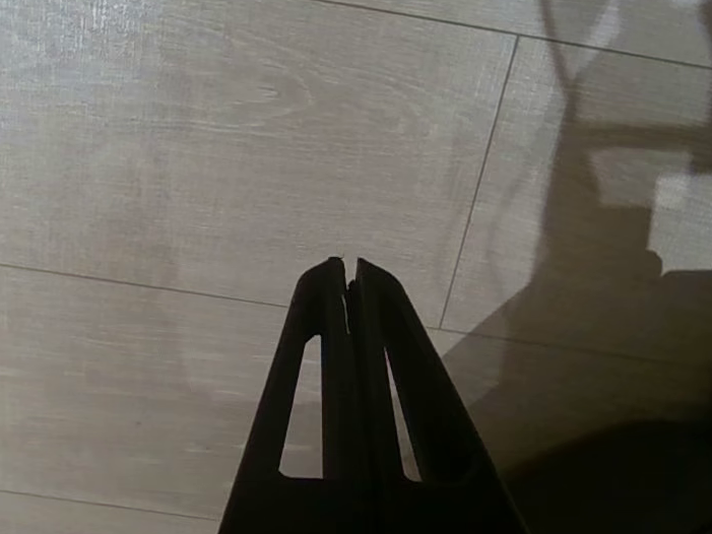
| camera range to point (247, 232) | 17.4 in |
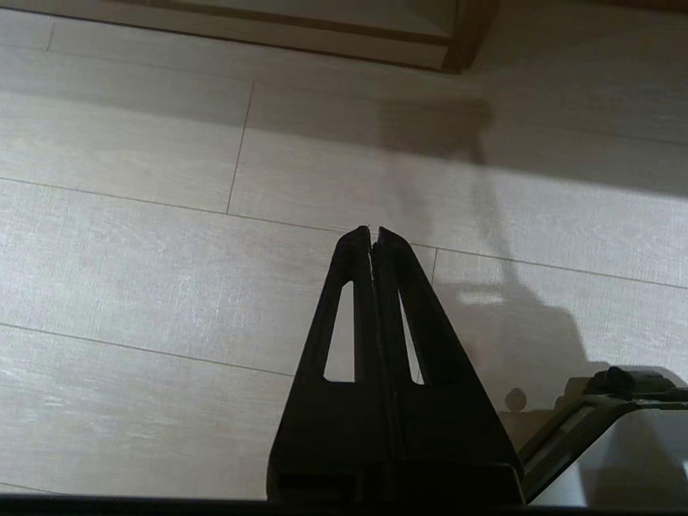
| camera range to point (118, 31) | 26.4 in |
